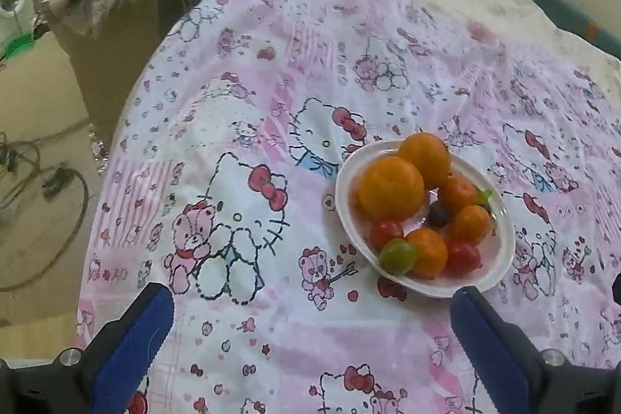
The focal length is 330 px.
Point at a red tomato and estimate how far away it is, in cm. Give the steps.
Position in the image: (387, 230)
Endpoints: (369, 241), (400, 224)
Apparent size = √((400 - 369)² + (241 - 224)²) = 35 px
True size ≈ 3.1 cm
Distance from the camera = focal length · true size / apparent size = 330 · 3.1 / 35 = 29.2 cm
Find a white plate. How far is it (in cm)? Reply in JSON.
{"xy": [496, 249], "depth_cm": 29.3}
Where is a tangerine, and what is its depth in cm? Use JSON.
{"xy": [425, 151], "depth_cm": 31.4}
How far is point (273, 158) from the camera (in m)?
0.316
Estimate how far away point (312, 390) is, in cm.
19.8
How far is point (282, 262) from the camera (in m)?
0.259
